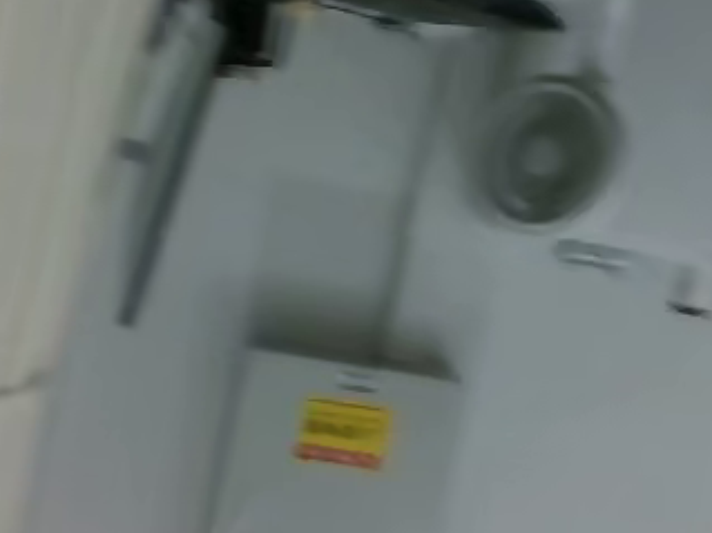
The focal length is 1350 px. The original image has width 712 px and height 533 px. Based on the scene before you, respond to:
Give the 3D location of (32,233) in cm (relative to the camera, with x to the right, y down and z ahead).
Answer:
(-17.7, -1.8, 74.5)

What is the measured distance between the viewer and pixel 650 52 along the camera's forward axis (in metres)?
2.870

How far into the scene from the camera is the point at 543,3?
1626mm

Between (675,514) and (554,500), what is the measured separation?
0.911 ft

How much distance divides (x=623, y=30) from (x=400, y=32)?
536mm

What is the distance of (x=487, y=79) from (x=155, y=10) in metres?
2.299

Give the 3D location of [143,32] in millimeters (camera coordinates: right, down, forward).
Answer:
(-124, -138, 793)

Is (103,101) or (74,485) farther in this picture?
(74,485)

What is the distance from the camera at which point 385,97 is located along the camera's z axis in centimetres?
307.2

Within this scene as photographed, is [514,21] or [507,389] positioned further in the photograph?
[507,389]

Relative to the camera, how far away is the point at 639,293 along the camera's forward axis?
3.099 meters

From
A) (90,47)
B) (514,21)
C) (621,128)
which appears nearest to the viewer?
(90,47)

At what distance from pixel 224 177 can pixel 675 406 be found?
1.160 m

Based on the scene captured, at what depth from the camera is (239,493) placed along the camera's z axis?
314.1 centimetres

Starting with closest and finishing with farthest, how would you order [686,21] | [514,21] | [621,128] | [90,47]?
1. [90,47]
2. [514,21]
3. [621,128]
4. [686,21]

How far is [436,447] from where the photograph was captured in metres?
3.130

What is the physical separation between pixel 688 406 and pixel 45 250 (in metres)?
2.561

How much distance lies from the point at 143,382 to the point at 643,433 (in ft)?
3.791

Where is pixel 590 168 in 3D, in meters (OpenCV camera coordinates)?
(0.416, -0.174, 2.398)

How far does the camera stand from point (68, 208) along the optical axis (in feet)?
2.523

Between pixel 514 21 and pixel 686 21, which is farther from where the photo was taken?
pixel 686 21

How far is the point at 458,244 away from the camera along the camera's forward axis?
310.6cm

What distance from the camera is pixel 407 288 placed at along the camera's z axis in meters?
3.119
